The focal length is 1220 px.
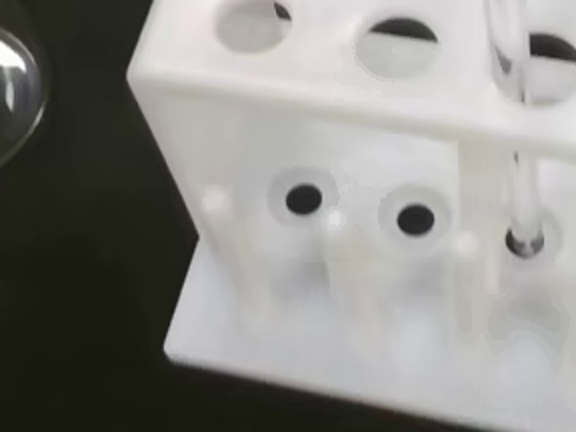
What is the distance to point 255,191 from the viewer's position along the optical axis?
1.074ft

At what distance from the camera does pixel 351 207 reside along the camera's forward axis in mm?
322

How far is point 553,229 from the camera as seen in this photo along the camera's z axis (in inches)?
12.22

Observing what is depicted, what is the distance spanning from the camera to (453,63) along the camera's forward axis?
0.24 metres

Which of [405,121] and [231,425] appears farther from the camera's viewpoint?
[231,425]

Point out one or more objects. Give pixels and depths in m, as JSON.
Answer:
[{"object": "white test tube rack", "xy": [531, 157], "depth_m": 0.252}]

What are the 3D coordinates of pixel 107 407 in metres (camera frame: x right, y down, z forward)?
(-0.045, 0.047, 0.311)

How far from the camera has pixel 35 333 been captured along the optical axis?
323 millimetres

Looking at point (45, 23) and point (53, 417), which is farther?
point (45, 23)

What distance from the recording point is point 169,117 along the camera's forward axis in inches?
10.21

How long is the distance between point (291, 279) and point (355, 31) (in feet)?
0.29

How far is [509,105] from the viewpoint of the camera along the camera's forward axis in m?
0.23

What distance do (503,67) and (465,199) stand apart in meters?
0.04

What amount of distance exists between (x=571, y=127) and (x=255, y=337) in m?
0.11

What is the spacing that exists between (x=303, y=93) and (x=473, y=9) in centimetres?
3.9

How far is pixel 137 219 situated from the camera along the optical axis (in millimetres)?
333

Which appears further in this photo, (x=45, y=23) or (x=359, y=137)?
(x=45, y=23)

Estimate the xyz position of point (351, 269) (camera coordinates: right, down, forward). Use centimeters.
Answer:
(1.4, 1.2, 26.5)
